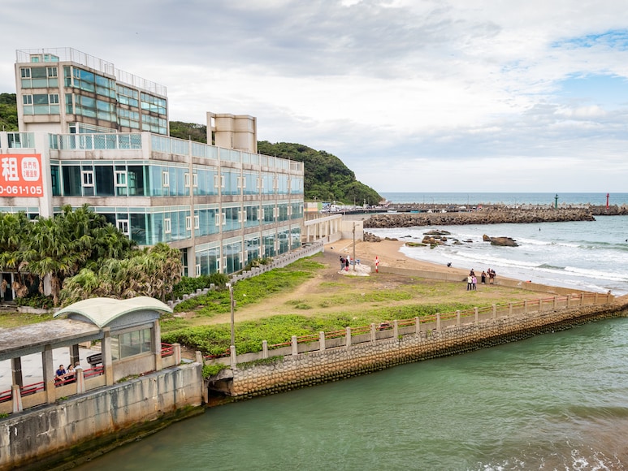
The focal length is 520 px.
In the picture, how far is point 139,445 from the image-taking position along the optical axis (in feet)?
71.0

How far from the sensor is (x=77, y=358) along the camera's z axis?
22.8m

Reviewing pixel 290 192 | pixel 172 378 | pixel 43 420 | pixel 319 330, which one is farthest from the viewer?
pixel 290 192

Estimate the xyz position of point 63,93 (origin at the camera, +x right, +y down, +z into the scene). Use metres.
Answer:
(-21.11, -11.99, 45.26)

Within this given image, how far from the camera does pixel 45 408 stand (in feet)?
64.1

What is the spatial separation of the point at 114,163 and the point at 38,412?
18779mm

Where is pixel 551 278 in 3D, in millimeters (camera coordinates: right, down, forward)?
(26924, 4944, 57544)

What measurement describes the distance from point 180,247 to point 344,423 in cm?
1896

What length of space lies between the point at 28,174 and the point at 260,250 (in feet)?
71.5

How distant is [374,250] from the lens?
75741 millimetres

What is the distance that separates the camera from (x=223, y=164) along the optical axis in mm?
43595

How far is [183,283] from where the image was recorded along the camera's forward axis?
120 feet

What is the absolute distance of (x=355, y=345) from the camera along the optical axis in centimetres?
2894

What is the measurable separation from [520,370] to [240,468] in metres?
17.9

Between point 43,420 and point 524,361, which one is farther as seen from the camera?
point 524,361

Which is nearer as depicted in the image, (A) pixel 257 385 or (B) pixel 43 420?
(B) pixel 43 420

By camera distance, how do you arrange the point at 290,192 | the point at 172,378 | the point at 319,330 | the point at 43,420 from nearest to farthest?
1. the point at 43,420
2. the point at 172,378
3. the point at 319,330
4. the point at 290,192

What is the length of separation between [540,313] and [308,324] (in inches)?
714

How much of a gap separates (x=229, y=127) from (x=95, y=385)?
1398 inches

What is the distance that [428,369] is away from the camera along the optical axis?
30.2m

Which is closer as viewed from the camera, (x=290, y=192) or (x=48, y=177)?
(x=48, y=177)

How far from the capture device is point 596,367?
30396 mm

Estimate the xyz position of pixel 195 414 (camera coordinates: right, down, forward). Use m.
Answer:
(-5.38, 8.16, 24.02)
